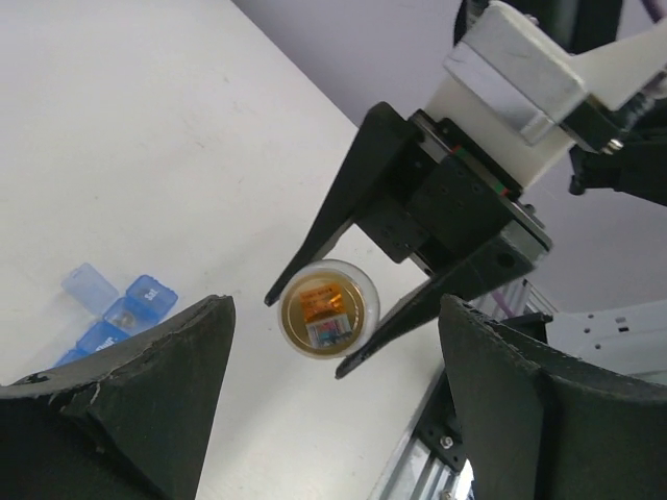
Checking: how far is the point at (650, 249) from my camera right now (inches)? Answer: 24.1 inches
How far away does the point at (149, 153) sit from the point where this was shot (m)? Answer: 0.468 meters
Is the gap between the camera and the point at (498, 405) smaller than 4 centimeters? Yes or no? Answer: No
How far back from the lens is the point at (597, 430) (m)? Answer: 0.056 meters
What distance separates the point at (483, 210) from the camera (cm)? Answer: 18.5 centimeters
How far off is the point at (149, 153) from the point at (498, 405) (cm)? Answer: 47.6 centimeters
